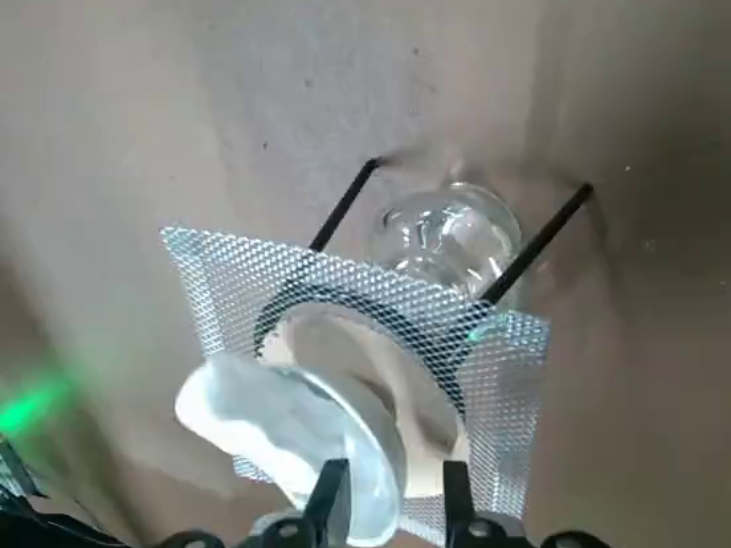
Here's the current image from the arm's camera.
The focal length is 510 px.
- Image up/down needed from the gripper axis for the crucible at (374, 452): up
